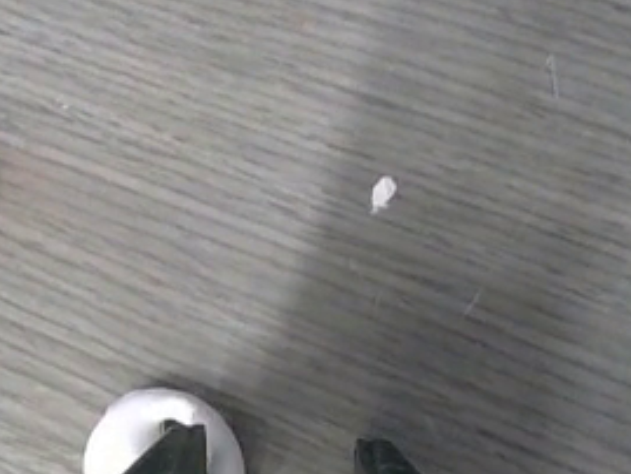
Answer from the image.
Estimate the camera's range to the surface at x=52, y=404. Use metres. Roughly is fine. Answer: 0.17 m.
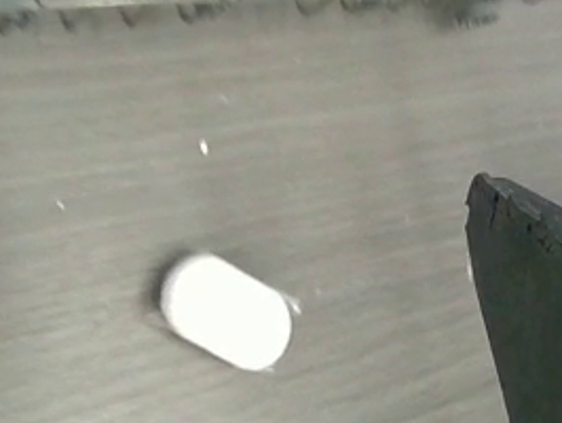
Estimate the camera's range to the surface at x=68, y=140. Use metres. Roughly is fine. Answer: 0.38 m.
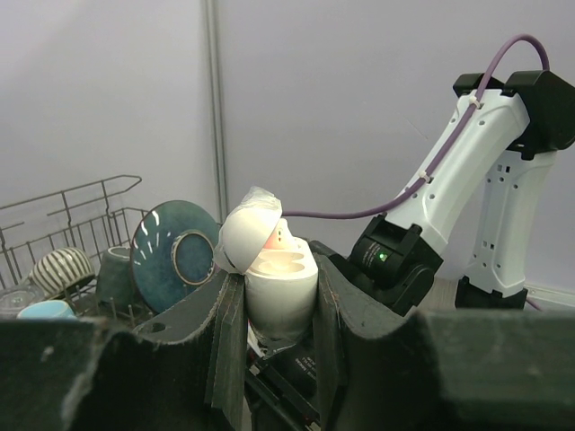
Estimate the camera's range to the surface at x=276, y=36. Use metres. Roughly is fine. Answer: 0.86 m.
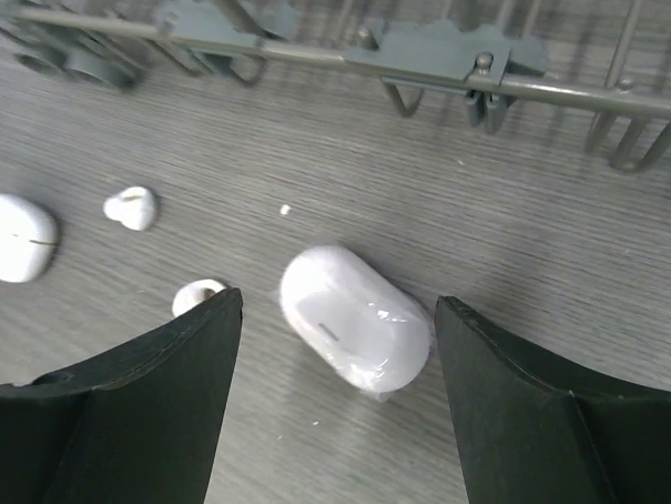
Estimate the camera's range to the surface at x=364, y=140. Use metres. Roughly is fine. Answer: 0.20 m.
